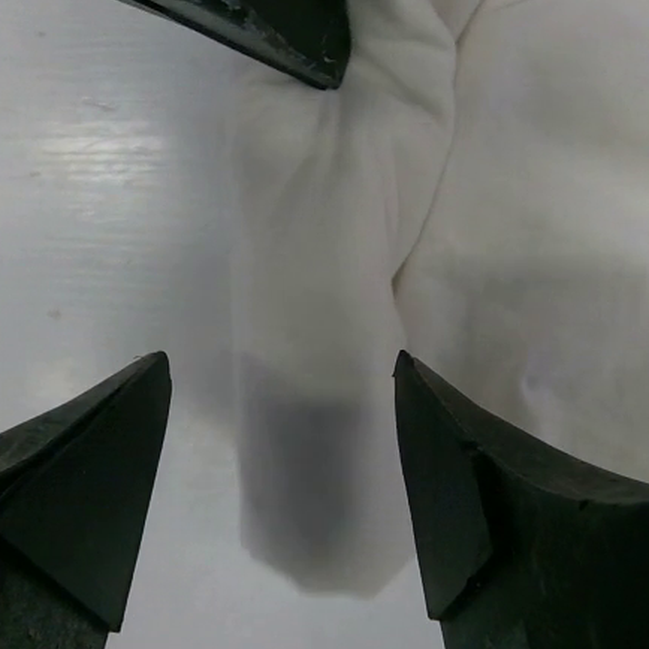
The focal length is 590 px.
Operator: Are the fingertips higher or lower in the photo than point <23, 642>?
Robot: higher
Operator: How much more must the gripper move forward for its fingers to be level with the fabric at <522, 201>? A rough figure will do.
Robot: about 3 inches
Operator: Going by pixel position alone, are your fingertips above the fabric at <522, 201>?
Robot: no
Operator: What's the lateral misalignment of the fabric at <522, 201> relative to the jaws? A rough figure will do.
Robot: 3 inches right
